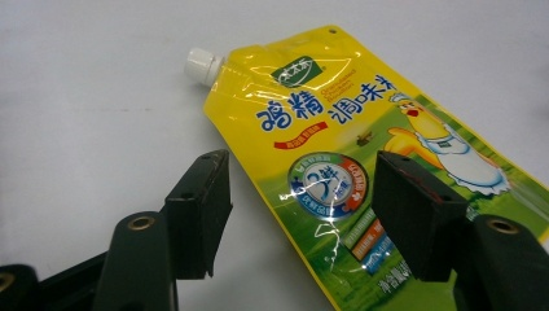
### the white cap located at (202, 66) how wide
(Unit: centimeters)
I'd put it at 2.2 centimeters.

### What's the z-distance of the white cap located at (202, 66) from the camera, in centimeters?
Maybe 17.8 centimeters.

